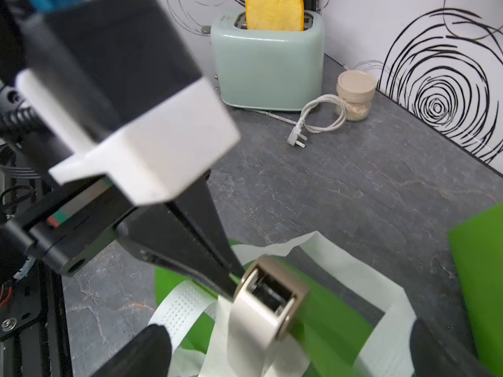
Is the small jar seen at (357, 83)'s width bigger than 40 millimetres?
Yes.
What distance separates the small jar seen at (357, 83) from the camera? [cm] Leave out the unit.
55.0
